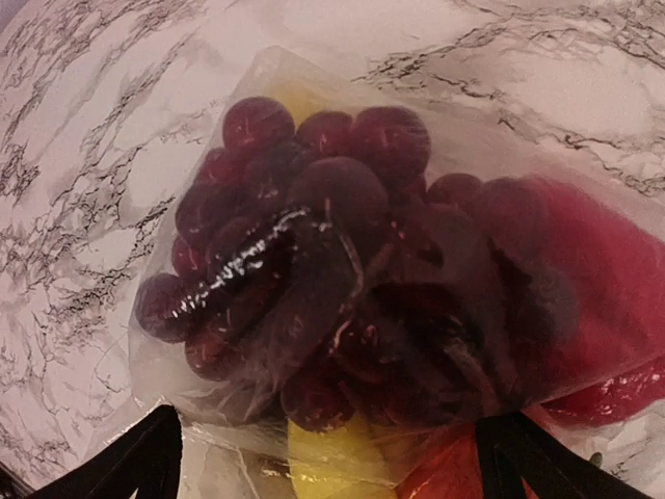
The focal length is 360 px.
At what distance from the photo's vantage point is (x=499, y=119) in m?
0.144

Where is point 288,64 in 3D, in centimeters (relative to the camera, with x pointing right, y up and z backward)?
(-1.9, 9.8, -17.7)

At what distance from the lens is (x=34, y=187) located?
260 mm

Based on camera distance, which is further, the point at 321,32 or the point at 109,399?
the point at 109,399

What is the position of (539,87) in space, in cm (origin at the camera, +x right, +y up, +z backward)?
(10.3, 7.5, -13.7)

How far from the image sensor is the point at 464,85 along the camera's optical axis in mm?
149

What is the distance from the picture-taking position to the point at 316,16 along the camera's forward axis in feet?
0.565

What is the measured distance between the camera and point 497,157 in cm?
14.5

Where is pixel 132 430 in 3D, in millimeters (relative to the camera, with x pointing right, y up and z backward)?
(-48, -46, -72)

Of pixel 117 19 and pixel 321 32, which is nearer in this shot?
pixel 321 32

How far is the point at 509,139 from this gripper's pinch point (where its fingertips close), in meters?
0.139

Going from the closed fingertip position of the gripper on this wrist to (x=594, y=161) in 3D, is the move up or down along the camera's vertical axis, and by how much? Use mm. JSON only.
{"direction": "up", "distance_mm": 91}

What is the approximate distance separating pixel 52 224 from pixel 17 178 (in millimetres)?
108

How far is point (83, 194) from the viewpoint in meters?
0.230

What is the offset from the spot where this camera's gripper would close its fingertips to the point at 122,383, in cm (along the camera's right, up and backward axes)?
(-14.5, -4.6, -12.2)

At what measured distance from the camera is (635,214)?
0.123 m

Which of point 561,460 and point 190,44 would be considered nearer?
point 561,460

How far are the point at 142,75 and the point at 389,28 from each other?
171 mm

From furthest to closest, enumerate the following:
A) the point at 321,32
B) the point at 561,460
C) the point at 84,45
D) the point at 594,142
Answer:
the point at 84,45, the point at 321,32, the point at 594,142, the point at 561,460

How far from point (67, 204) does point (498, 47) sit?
1.034 feet

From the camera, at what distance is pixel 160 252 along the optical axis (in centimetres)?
20.2

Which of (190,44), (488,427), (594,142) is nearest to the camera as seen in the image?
(488,427)

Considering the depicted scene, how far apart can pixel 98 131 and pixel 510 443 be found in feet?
0.988

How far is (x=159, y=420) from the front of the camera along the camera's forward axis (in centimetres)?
7.9

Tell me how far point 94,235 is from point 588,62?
12.81 inches

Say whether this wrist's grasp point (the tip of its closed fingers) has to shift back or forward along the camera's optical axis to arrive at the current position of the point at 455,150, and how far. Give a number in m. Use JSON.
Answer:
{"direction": "forward", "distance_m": 0.057}

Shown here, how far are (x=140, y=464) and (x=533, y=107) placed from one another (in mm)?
197
